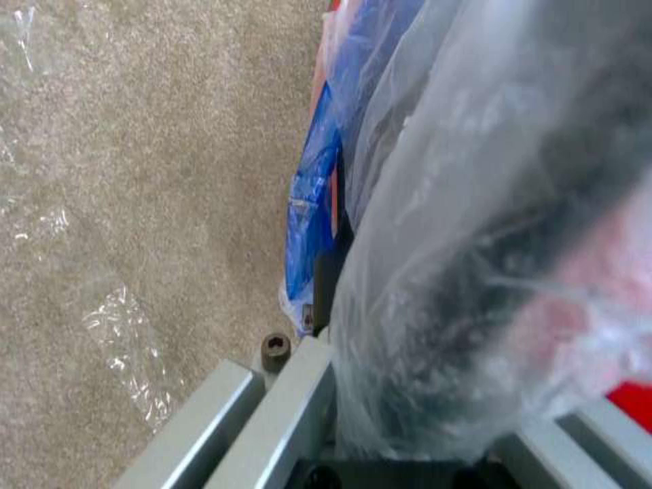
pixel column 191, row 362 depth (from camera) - 29.2cm
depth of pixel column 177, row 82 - 28.6cm
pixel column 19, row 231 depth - 26.1cm
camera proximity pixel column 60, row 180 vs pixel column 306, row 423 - Pixel column 306, row 423
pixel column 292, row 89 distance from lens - 30.9cm
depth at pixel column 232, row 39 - 29.6cm
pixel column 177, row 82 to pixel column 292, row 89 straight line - 10.0cm
